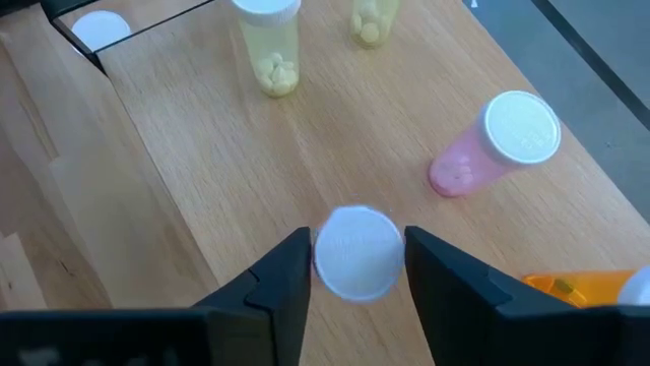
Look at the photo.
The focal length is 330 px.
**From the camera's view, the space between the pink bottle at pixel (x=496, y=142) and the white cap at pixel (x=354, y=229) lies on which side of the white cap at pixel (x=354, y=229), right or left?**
Right

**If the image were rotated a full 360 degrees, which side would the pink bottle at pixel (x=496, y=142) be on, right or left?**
Right

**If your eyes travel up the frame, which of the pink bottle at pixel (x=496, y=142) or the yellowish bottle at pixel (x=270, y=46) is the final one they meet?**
The yellowish bottle

